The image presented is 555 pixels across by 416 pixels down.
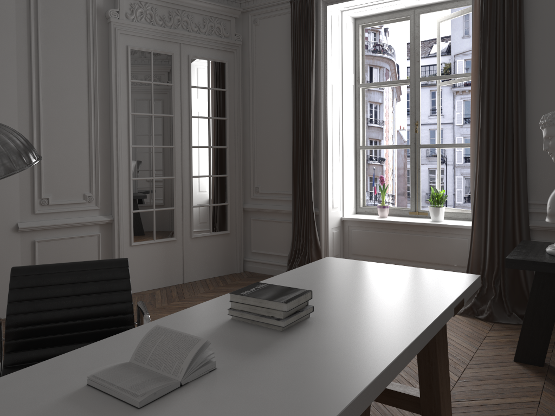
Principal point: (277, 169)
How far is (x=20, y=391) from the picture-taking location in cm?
128

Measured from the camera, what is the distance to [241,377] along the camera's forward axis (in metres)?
1.35

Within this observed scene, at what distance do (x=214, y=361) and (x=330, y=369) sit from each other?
0.34 m

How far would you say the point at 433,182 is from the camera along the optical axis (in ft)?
26.4

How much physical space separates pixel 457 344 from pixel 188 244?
2.96 meters

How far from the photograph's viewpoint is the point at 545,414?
2534mm

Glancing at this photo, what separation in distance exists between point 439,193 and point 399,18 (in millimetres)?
2028

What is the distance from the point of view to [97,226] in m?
4.71

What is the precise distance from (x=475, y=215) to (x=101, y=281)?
3.34 metres

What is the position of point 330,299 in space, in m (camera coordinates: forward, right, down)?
(2.08, 0.23, 0.57)

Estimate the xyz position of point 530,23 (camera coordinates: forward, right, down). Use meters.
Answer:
(4.07, 2.15, -1.24)

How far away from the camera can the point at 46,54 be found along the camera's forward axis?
439cm

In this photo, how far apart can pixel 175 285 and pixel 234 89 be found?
2.34 metres

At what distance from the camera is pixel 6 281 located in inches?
164

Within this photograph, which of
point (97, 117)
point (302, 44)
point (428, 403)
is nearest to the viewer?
point (428, 403)

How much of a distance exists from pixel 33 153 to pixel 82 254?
159 inches

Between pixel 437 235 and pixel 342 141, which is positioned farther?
pixel 342 141

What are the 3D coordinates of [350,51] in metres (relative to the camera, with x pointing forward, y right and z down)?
(5.60, 0.85, -1.37)

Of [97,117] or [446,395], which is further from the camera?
[97,117]

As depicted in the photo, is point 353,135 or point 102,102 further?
point 353,135

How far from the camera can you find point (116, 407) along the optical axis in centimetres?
120

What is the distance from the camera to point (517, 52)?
4017mm

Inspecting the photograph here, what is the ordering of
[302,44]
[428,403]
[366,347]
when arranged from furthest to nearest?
[302,44] → [428,403] → [366,347]
